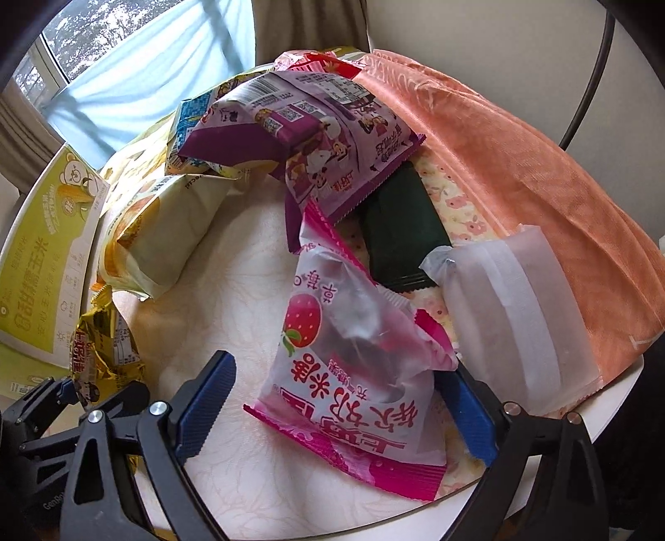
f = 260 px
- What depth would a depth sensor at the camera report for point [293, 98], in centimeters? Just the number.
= 10
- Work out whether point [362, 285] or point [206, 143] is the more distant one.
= point [206, 143]
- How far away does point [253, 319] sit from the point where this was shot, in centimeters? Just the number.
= 13
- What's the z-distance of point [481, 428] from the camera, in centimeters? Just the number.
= 6
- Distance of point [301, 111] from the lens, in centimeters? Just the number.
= 10
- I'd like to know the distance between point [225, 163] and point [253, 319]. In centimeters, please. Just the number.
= 9
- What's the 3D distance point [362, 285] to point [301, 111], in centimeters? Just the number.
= 9
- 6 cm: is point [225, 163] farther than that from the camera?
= Yes.
